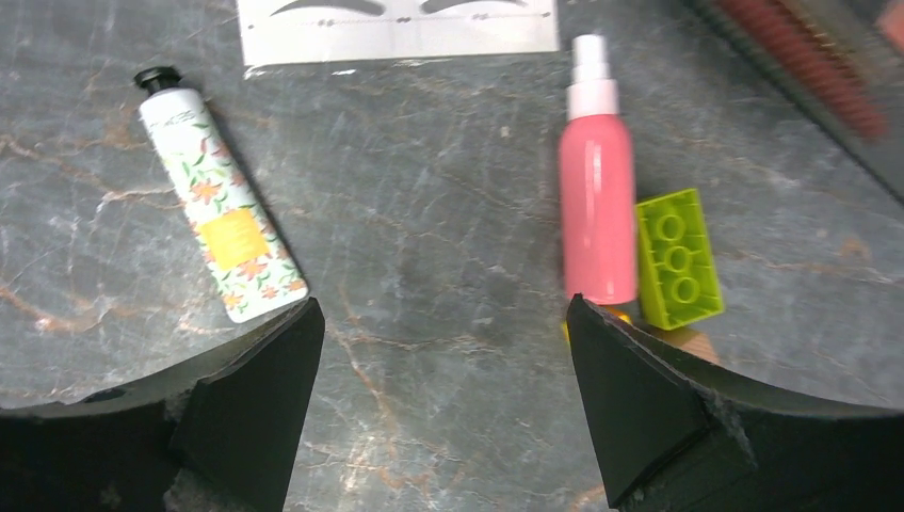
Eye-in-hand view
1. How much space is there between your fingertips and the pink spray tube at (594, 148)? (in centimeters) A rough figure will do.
11 cm
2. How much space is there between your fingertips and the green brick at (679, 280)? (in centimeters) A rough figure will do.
14 cm
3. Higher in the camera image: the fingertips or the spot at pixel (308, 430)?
the fingertips
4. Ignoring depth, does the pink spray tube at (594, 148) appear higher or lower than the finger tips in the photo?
higher
